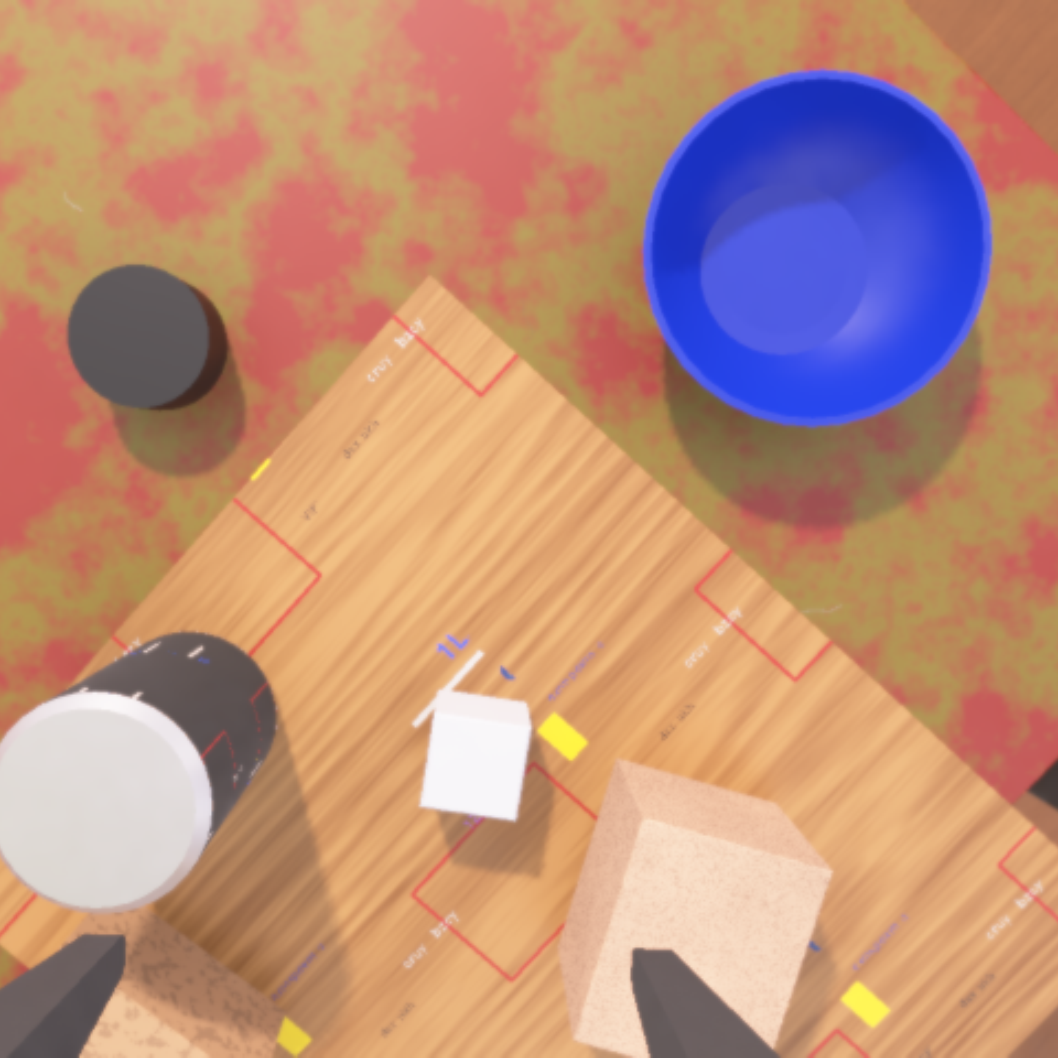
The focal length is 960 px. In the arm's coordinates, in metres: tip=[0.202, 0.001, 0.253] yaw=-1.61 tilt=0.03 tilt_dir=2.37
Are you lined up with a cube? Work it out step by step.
Cube: pixel (477, 754)
Where the gripper would land: (439, 640)
Gap right in the image ≈ 0.017 m
Gap up in the image ≈ -0.037 m
Image right, in the arm's axes = (cos(yaw), sin(yaw)) = (cos(-1.61), sin(-1.61)) = (-0.039, -0.999)
Image up, in the arm's axes = (-sin(yaw), cos(yaw)) = (0.999, -0.039)
Move = gap right × image right + gap up × image up = 0.017 × (-0.039, -0.999) + (-0.037) × (0.999, -0.039) = (-0.038, -0.016) m
New position = tip + move = (0.202, 0.001) + (-0.038, -0.016) = (0.164, -0.015) m
Distance to move = √((-0.038)² + (-0.016)²) = 0.041 m
Lined up (within 0.02 m)? 0.041 ≥ 0.02, so no
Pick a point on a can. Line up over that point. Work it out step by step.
Can: pixel (128, 772)
Where the gripper would land: (439, 640)
Gap right in the image ≈ -0.094 m
Gap up in the image ≈ -0.024 m
Image right, in the arm's axes = (cos(yaw), sin(yaw)) = (cos(-1.61), sin(-1.61)) = (-0.039, -0.999)
Image up, in the arm's axes = (-sin(yaw), cos(yaw)) = (0.999, -0.039)
Move = gap right × image right + gap up × image up = -0.094 × (-0.039, -0.999) + (-0.024) × (0.999, -0.039) = (-0.020, 0.095) m
New position = tip + move = (0.202, 0.001) + (-0.020, 0.095) = (0.182, 0.096) m
Distance to move = √((-0.020)² + 0.095²) = 0.097 m
Already lined up (within 0.02 m)? 0.097 ≥ 0.02, so no
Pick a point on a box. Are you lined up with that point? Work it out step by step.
Box: pixel (688, 900)
Where the gripper would land: (439, 640)
Gap right in the image ≈ 0.097 m
Gap up in the image ≈ -0.079 m
Image right, in the arm's axes = (cos(yaw), sin(yaw)) = (cos(-1.61), sin(-1.61)) = (-0.039, -0.999)
Image up, in the arm's axes = (-sin(yaw), cos(yaw)) = (0.999, -0.039)
Move = gap right × image right + gap up × image up = 0.097 × (-0.039, -0.999) + (-0.079) × (0.999, -0.039) = (-0.083, -0.094) m
New position = tip + move = (0.202, 0.001) + (-0.083, -0.094) = (0.119, -0.093) m
Distance to move = √((-0.083)² + (-0.094)²) = 0.125 m
Lined up (within 0.02 m)? 0.125 ≥ 0.02, so no
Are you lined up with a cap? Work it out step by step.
Cap: pixel (146, 338)
Where the gripper would land: (439, 640)
Gap right in the image ≈ -0.118 m
Gap up in the image ≈ 0.121 m
Image right, in the arm's axes = (cos(yaw), sin(yaw)) = (cos(-1.61), sin(-1.61)) = (-0.039, -0.999)
Image up, in the arm's axes = (-sin(yaw), cos(yaw)) = (0.999, -0.039)
Move = gap right × image right + gap up × image up = -0.118 × (-0.039, -0.999) + 0.121 × (0.999, -0.039) = (0.125, 0.113) m
New position = tip + move = (0.202, 0.001) + (0.125, 0.113) = (0.327, 0.114) m
Distance to move = √(0.125² + 0.113²) = 0.169 m
Lined up (within 0.02 m)? 0.169 ≥ 0.02, so no
